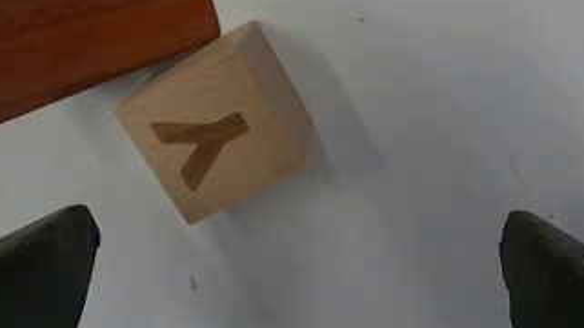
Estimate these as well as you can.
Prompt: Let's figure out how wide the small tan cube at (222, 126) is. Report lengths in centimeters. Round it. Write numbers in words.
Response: four centimetres

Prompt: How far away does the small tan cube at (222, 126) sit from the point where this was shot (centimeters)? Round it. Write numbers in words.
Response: fifteen centimetres

